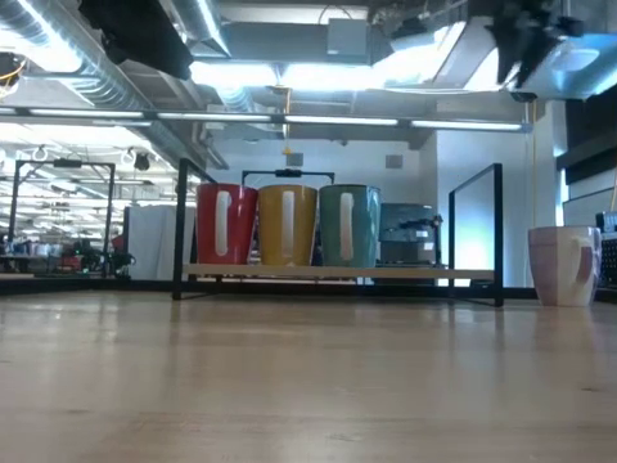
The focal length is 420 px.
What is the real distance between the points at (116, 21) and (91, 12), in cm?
5.9
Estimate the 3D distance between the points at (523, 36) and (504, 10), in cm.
5.6
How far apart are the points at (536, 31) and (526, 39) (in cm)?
6.8
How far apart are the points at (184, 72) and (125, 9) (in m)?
0.07
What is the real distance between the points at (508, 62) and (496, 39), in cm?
3.4
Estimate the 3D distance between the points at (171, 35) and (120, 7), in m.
0.04
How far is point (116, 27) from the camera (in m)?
0.36
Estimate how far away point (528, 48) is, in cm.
57.6
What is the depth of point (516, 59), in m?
0.54
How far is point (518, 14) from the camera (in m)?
0.49
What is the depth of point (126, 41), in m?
0.40
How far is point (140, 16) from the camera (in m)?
0.36
